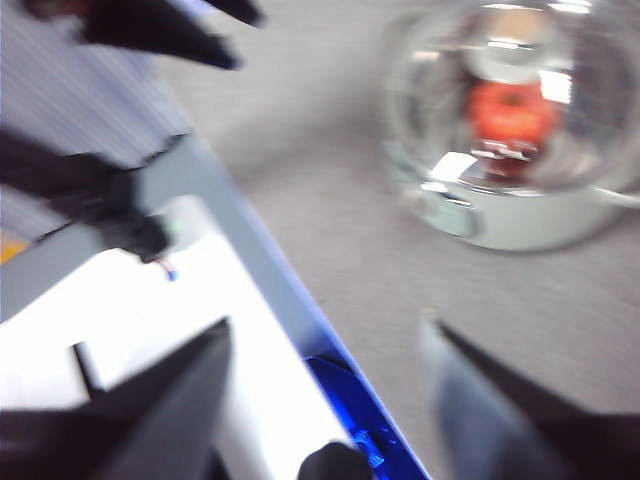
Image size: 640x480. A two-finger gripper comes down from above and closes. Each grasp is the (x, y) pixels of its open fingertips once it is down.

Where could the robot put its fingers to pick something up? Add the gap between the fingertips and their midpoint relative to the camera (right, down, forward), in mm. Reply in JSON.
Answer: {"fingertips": [[73, 389], [133, 359]], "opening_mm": 62, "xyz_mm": [-201, 122, 406]}

